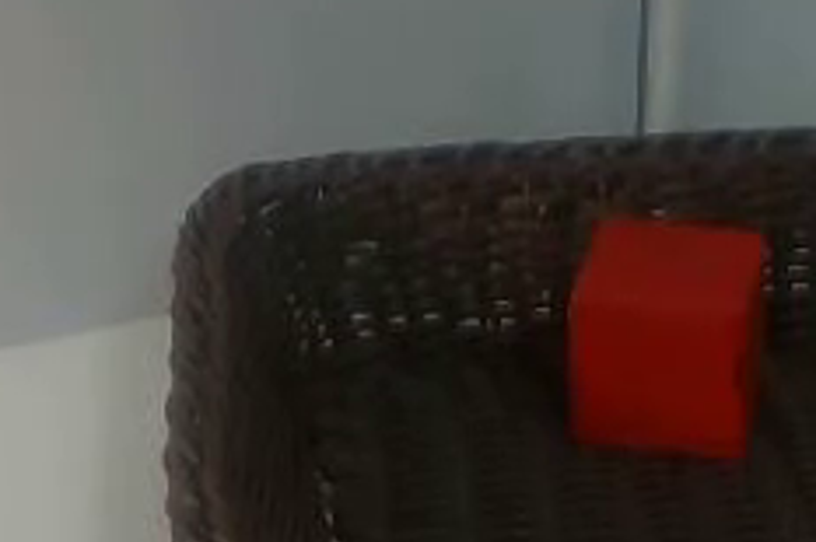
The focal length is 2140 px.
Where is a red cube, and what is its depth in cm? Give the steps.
Pixel: (667, 309)
Opposite edges: (654, 448), (674, 225)
Apparent size = √((674 - 654)² + (448 - 225)²) = 224 px
Actual size ≈ 6.4 cm
Depth = focal length × actual size / apparent size = 2140 × 6.4 / 224 = 61.1 cm
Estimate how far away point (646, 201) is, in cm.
64.2
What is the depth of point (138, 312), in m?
0.684
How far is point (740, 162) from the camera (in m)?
0.641
